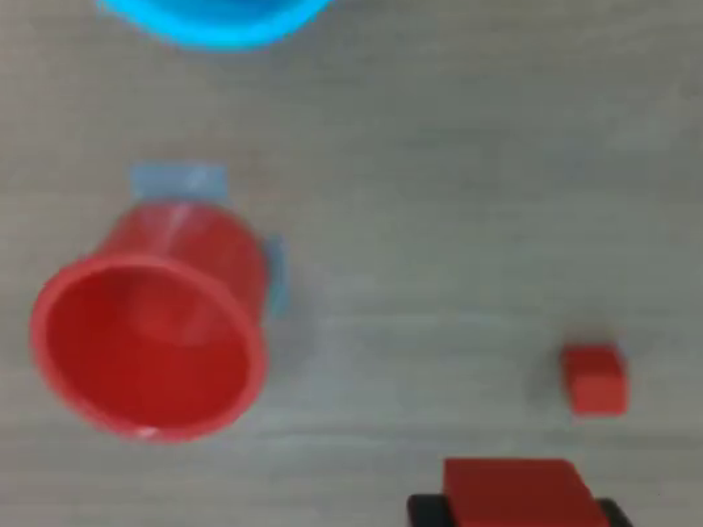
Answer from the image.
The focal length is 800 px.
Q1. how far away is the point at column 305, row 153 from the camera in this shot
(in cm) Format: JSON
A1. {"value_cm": 36.1}

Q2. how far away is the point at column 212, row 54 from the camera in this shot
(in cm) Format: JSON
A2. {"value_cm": 34.2}

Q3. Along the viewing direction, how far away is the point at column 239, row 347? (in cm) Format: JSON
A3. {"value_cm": 37.9}

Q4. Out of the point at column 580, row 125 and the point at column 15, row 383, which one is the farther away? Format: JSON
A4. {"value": "point at column 15, row 383"}

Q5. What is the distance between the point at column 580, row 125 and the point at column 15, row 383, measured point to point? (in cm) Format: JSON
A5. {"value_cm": 31.7}

